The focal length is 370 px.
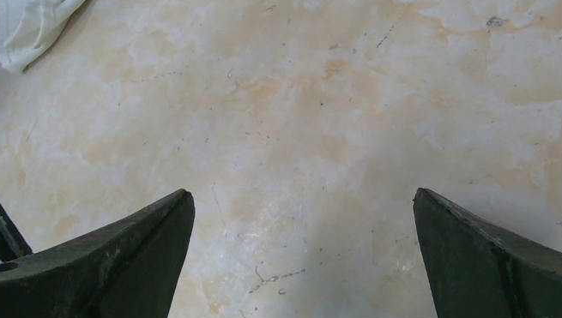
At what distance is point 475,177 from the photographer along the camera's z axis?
0.520 feet

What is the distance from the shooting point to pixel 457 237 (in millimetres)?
103

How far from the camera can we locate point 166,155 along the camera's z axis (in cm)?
24.8

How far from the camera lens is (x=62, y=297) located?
0.074m

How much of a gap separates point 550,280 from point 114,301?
0.094m

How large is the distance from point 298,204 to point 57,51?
0.287 meters

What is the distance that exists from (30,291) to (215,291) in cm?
14.4

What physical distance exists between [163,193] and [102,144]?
0.076 metres

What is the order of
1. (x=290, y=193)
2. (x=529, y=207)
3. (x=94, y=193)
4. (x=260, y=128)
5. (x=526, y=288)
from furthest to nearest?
(x=94, y=193), (x=260, y=128), (x=290, y=193), (x=529, y=207), (x=526, y=288)

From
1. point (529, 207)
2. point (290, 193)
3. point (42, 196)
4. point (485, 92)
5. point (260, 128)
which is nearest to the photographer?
point (529, 207)

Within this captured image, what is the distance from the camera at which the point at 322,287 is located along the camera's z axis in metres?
0.176

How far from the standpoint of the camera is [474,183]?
0.158 m

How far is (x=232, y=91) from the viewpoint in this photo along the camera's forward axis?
239 mm

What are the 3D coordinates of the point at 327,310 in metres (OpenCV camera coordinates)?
(0.022, 0.070, 0.172)

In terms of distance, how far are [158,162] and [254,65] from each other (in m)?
0.089

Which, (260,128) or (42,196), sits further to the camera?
(42,196)

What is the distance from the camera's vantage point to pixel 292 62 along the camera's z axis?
224mm

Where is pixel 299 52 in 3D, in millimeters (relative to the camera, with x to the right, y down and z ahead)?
(12, -65, 224)

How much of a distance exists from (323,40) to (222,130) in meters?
0.082

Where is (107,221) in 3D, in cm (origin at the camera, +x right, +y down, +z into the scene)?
(-11.2, 4.1, 25.3)

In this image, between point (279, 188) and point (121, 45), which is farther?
point (121, 45)

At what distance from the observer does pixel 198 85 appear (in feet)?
0.834

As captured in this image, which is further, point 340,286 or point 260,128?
point 260,128
